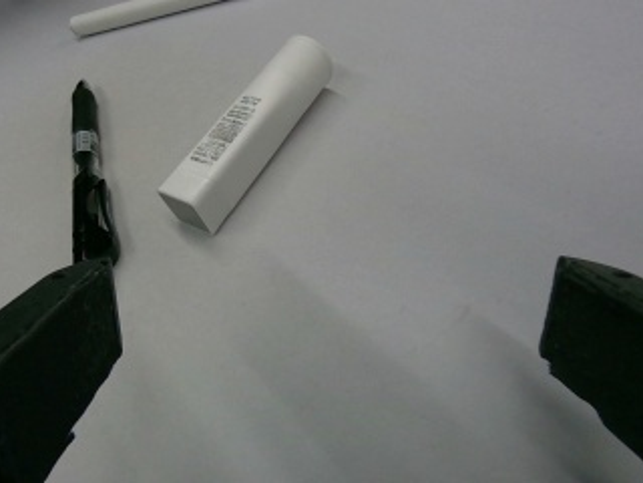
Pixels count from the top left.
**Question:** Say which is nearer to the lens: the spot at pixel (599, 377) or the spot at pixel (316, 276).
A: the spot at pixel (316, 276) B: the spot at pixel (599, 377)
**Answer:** B

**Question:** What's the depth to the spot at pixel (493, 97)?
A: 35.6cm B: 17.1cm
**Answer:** B

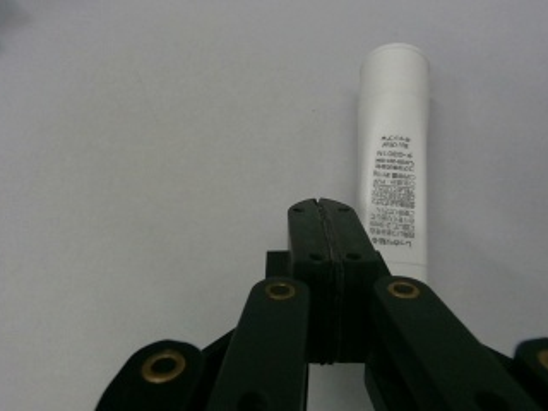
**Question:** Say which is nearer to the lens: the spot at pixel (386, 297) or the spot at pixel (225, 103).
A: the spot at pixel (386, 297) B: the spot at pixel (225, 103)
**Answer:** A

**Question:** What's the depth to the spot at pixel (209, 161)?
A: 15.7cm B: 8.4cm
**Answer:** A

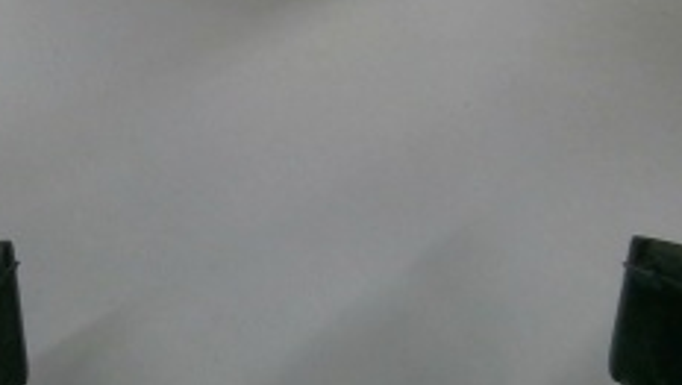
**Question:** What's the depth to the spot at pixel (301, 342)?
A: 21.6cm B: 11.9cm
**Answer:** B

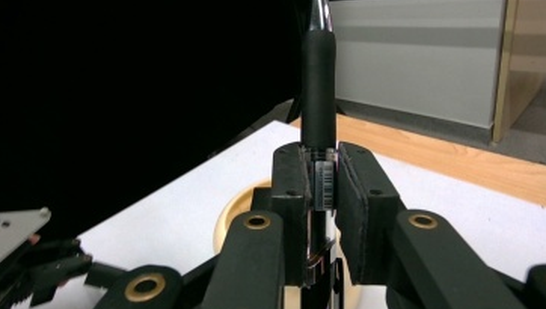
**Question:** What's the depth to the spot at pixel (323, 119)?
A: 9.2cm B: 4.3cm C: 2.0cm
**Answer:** A

